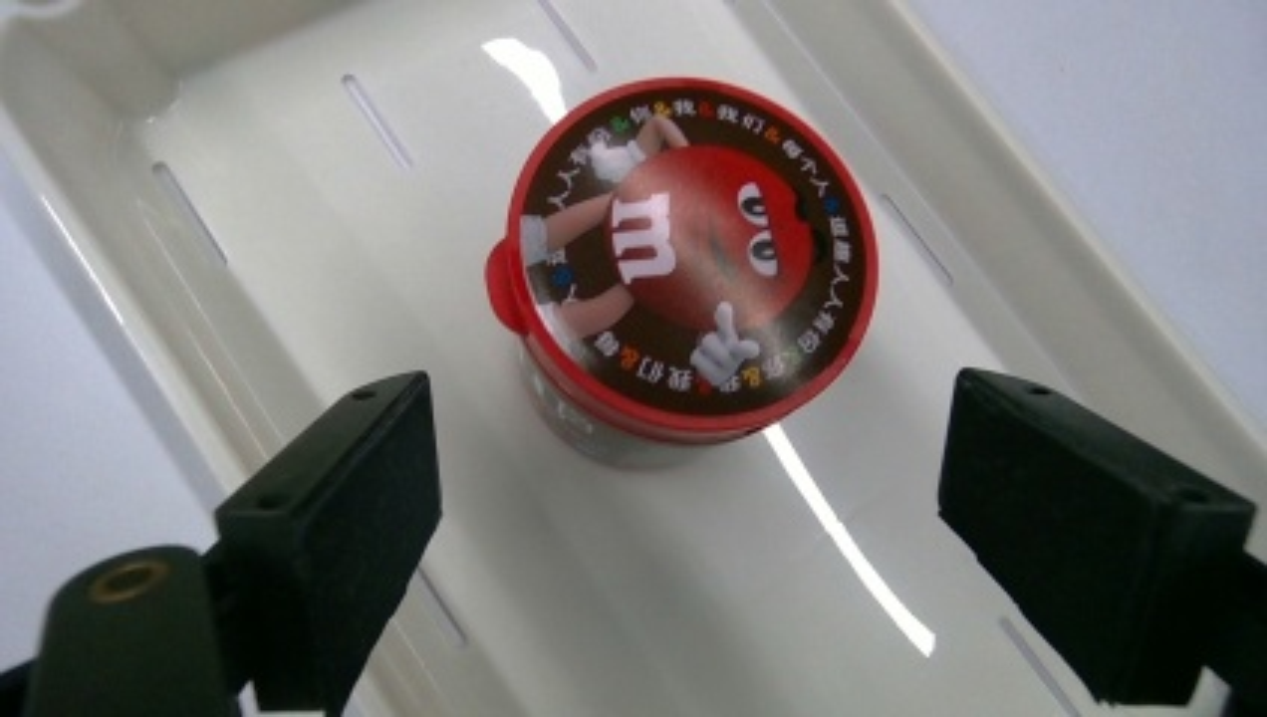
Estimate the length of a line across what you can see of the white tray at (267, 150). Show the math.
Physical size: about 24.8 cm
Edge pixels: (144, 358), (1190, 358)
Size in the image = 1190 - 144 = 1046 px
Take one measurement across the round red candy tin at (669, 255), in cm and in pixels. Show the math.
Physical size: about 6.4 cm
Edge pixels: (515, 198), (865, 327)
Size in the image = sqrt((865 - 515)^2 + (327 - 198)^2) = 373 px
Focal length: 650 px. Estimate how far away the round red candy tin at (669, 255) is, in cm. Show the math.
Depth = focal length * physical size / size in the image = 650 * 6.4 / 373 = 11.2 cm
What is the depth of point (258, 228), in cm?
17.6
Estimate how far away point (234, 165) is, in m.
0.178
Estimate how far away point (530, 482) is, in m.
0.174
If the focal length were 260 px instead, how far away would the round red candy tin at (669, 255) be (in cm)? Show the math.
Depth = focal length * physical size / size in the image = 260 * 6.4 / 373 = 4.5 cm
